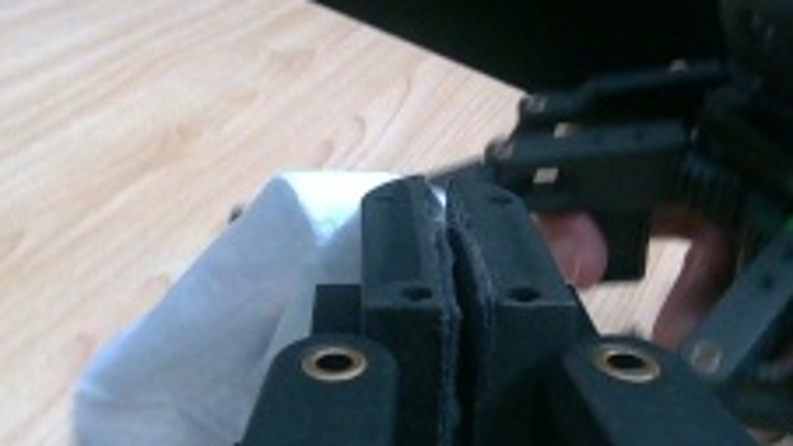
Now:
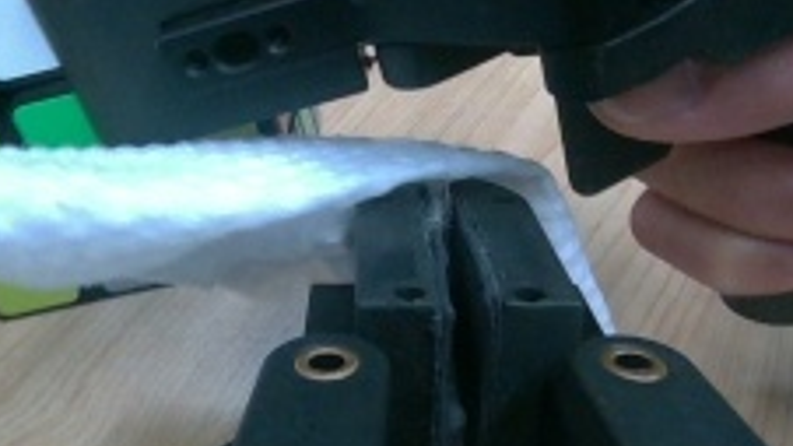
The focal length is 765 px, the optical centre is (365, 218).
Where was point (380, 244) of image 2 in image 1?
on the gripper
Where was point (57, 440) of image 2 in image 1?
out of view
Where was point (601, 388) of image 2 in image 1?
on the gripper
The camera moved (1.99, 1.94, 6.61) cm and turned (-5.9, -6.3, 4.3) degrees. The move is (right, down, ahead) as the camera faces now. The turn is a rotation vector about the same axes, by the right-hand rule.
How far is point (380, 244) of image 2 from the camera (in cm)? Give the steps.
In image 1: it moves with the camera, so can't triangulate
Estimated depth ~ 10.5 cm
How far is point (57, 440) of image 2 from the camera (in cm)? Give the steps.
In image 1: out of view, so can't triangulate
Estimated depth ~ 18.5 cm
